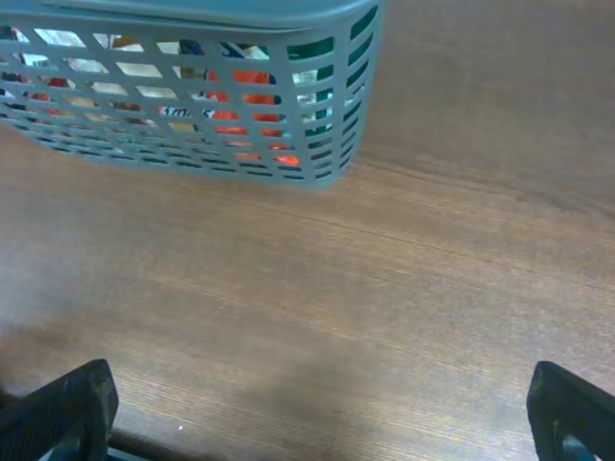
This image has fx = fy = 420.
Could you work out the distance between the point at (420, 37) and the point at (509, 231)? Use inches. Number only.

10.3

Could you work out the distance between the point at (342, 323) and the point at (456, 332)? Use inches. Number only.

4.2

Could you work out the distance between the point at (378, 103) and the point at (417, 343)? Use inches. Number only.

10.6

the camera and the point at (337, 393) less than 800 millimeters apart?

Yes.

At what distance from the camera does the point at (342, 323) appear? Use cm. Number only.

39.9

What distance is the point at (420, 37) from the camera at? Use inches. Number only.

19.7

